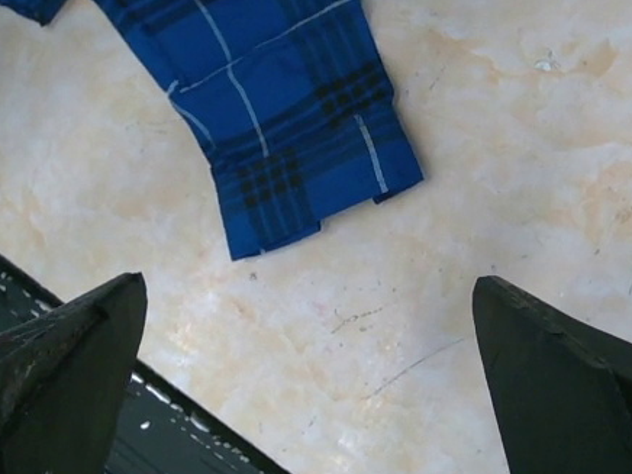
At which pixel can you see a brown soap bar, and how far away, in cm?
I don't see the brown soap bar anywhere in the frame.
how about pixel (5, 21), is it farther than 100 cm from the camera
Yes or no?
No.
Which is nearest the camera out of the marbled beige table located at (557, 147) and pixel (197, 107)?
The marbled beige table located at (557, 147) sits closer.
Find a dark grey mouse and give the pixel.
I can't find the dark grey mouse in this picture.
